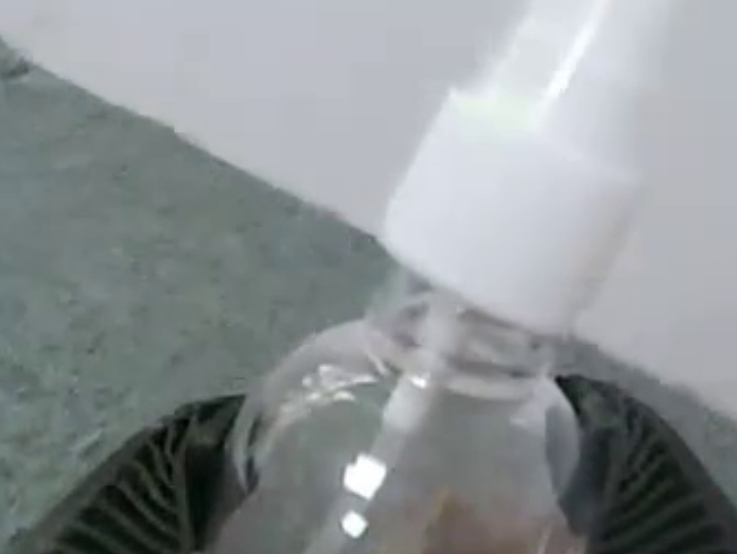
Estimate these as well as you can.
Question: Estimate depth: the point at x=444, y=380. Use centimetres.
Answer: About 11.3 centimetres.

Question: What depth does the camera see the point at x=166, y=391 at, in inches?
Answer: About 16.4 inches.

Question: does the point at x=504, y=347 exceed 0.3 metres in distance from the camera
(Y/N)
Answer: N.

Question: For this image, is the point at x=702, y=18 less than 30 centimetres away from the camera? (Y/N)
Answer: N.

